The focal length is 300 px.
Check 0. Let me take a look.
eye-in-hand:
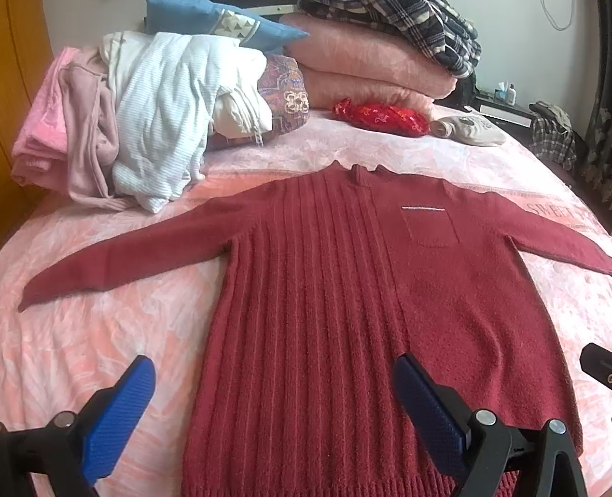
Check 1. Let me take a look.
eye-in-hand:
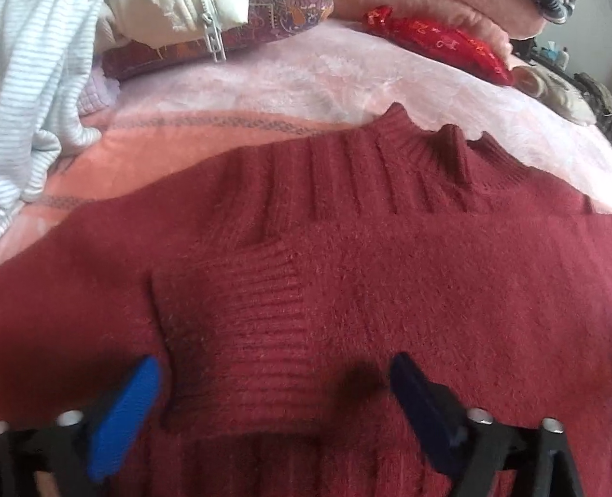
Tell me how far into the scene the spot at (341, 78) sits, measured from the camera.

29.4 cm

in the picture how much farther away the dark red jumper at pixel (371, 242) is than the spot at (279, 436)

5.4 cm

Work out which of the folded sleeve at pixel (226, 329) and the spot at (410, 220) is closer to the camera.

The folded sleeve at pixel (226, 329)

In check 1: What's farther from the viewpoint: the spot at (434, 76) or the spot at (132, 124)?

The spot at (434, 76)

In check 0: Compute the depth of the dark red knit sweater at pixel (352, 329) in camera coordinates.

32.0 cm

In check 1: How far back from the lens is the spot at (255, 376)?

10.9 cm

